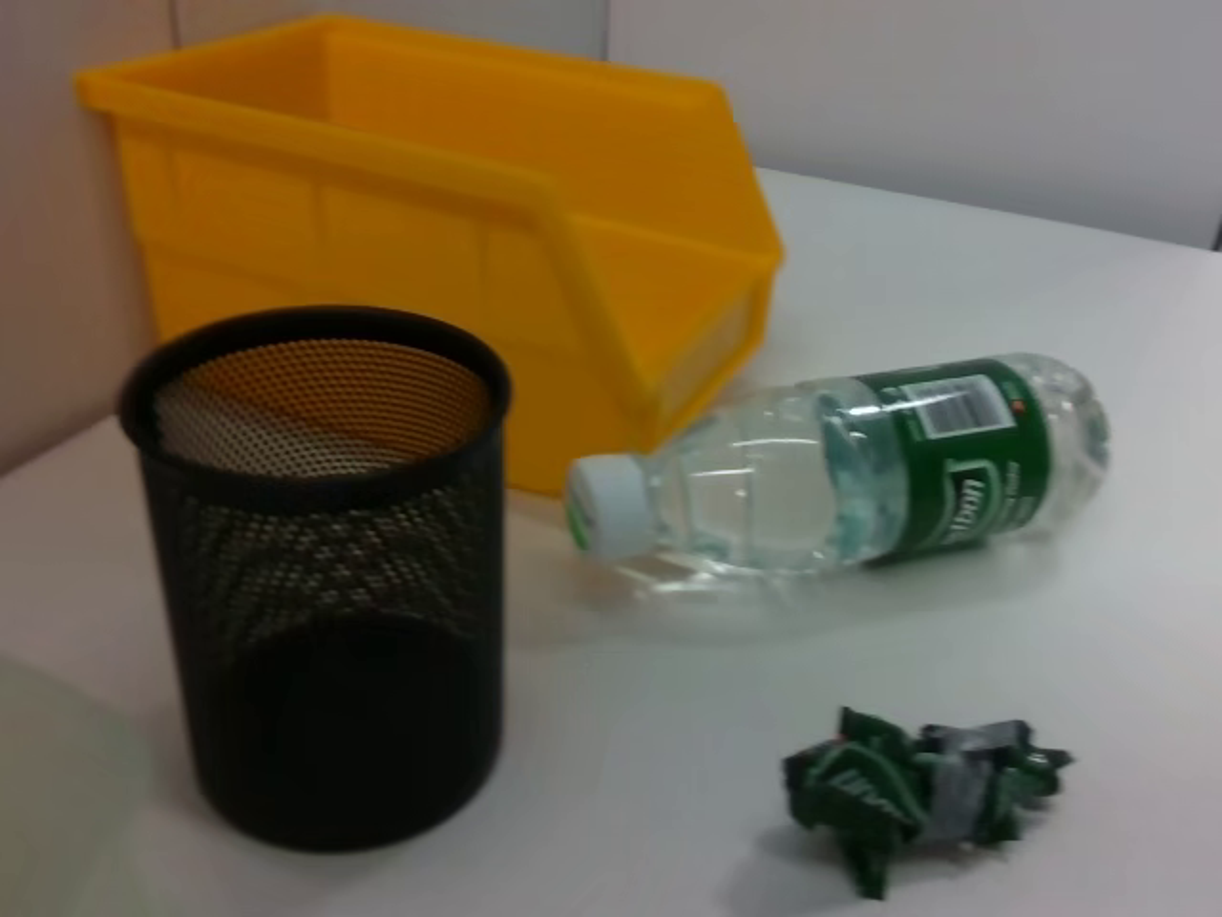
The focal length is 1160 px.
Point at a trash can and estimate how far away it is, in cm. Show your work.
Location: (319, 440)
Opposite edges: (315, 308), (315, 851)
Apparent size = 851 - 308 = 543 px
Physical size ≈ 13.0 cm
Distance = focal length × physical size / apparent size = 1160 × 13.0 / 543 = 27.8 cm
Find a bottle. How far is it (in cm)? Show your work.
Location: (829, 472)
Opposite edges: (569, 521), (1106, 424)
Apparent size = √((1106 - 569)² + (521 - 424)²) = 546 px
Physical size ≈ 18.1 cm
Distance = focal length × physical size / apparent size = 1160 × 18.1 / 546 = 38.5 cm
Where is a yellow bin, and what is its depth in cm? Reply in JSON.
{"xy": [346, 138], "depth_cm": 36.0}
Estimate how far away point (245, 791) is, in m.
0.272
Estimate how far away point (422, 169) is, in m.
0.352
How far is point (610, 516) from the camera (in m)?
0.337
